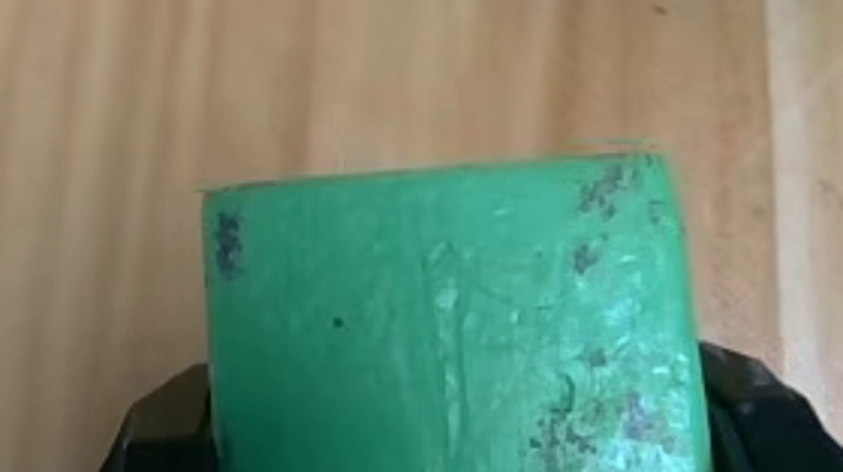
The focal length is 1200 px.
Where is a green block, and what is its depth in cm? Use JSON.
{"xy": [462, 428], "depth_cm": 9.8}
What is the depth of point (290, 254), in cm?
10.2
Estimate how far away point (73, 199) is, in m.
0.21
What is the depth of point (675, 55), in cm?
21.1
